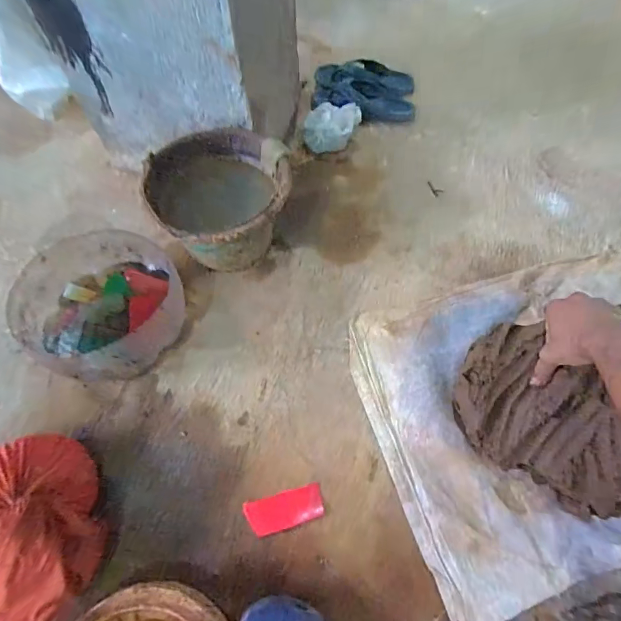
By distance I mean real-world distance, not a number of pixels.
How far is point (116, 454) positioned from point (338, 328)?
0.399m

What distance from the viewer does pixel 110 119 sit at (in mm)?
765

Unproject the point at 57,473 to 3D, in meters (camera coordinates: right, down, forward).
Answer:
(-0.337, 0.217, 0.531)

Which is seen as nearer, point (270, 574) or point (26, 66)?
point (270, 574)

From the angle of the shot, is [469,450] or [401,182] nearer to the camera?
[469,450]

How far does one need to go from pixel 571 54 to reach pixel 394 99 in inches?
39.60

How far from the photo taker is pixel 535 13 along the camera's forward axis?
1557mm

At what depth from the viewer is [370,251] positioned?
0.780 meters

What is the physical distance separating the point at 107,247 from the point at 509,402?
68.6 cm

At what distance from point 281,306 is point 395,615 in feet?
1.563

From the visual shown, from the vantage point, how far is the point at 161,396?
2.099 ft

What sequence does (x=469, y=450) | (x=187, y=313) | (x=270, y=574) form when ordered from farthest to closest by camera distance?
(x=187, y=313)
(x=469, y=450)
(x=270, y=574)

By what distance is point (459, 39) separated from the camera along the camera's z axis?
3.574 ft

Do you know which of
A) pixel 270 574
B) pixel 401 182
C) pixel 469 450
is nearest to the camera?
pixel 270 574

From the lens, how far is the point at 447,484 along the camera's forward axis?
567 mm

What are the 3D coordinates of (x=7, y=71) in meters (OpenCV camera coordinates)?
(-0.650, -0.513, 0.854)

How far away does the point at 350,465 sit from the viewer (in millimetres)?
589

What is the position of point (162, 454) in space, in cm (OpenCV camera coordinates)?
(-22.2, 21.6, 59.7)

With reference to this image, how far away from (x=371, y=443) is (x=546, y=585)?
275mm

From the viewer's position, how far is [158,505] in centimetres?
55.9

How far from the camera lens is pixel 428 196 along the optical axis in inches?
33.27

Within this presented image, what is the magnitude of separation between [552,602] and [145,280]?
76.5cm

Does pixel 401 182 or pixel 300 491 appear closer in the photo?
pixel 300 491
